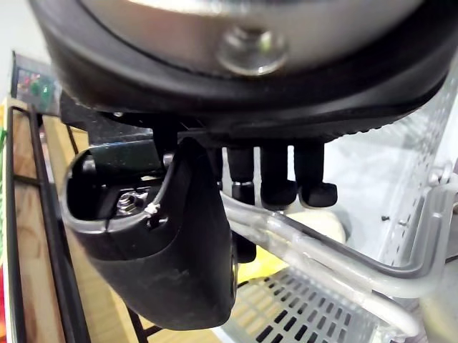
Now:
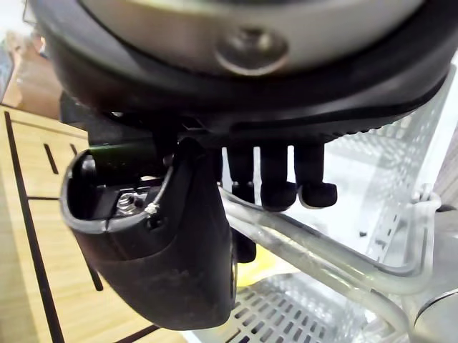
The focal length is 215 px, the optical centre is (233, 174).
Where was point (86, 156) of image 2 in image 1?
on the gripper
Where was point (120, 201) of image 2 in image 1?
on the gripper
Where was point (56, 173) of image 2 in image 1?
hidden
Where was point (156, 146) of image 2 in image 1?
on the gripper
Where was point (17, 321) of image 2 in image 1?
[93, 289]
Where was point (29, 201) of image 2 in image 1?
hidden
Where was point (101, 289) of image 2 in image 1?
hidden
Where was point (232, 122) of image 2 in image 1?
on the gripper
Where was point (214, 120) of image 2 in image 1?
on the gripper
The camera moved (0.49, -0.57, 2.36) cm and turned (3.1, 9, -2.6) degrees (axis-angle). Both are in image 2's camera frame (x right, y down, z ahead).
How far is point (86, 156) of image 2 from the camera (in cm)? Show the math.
Same point in image 1: it moves with the camera, so can't triangulate
Estimated depth ≈ 6.7 cm
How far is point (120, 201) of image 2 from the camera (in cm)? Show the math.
Same point in image 1: it moves with the camera, so can't triangulate
Estimated depth ≈ 6.0 cm
